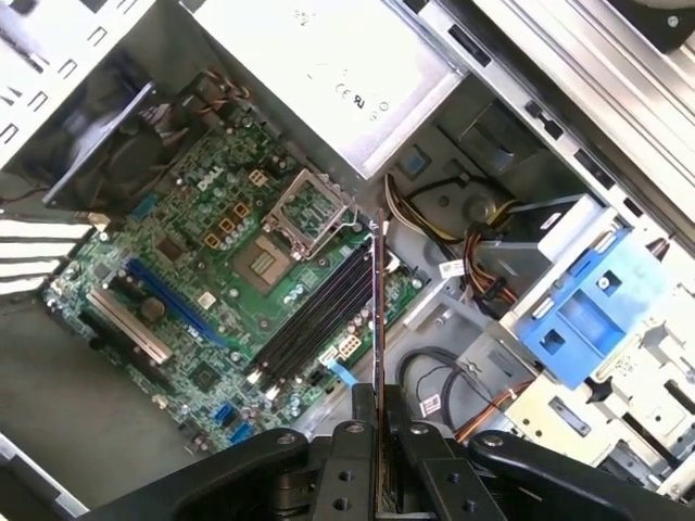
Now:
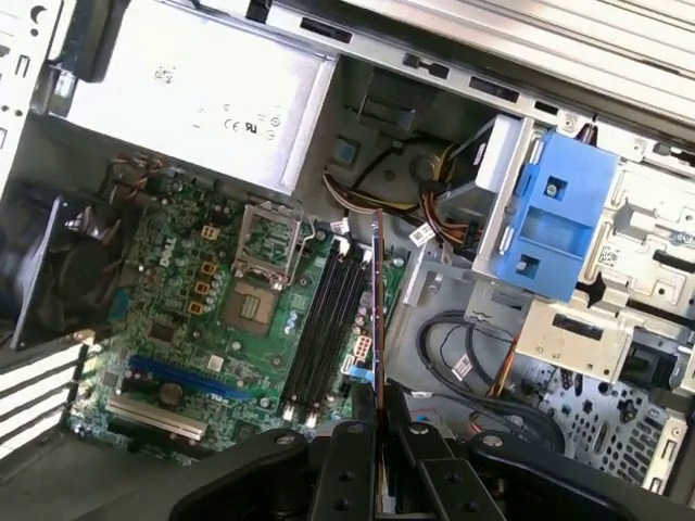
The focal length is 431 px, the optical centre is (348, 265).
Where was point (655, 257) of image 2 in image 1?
[666, 385]
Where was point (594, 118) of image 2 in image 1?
[671, 236]
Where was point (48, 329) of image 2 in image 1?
[79, 199]
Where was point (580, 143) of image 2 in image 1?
[648, 253]
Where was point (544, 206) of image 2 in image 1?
[591, 295]
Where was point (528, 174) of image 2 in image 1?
[588, 259]
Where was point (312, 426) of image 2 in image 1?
[271, 397]
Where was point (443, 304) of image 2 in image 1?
[440, 340]
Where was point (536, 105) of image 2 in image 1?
[625, 201]
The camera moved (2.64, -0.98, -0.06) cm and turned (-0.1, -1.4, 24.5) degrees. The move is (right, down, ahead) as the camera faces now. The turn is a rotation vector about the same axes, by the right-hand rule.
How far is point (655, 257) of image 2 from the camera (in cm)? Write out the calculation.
Same point in image 1: (666, 385)
Lens distortion: small
Without the rotation = (666, 385) rotated by (0.1, 1.4, -24.5) degrees = (704, 239)
Disparity in x = 704 − 655 = 49 px
Pixels from centre = 704 − 348 = 356 px
Depth = (focal length × move right − pixels from centre × move ahead) / disparity = (431 × 2.64 − 356 × (-0.06)) / 49 = (1137.84 − (-21.36)) / 49 = 1159.2 / 49 = 23.7 cm
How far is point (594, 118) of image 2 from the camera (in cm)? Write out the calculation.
Same point in image 1: (671, 236)
Lens distortion: small
Without the rotation = (671, 236) rotated by (0.1, 1.4, -24.5) degrees = (645, 99)
Disparity in x = 645 − 594 = 51 px
Pixels from centre = 645 − 348 = 297 px
Depth = (focal length × move right − pixels from centre × move ahead) / disparity = (431 × 2.64 − 297 × (-0.06)) / 51 = (1137.84 − (-17.82)) / 51 = 1155.66 / 51 = 22.7 cm
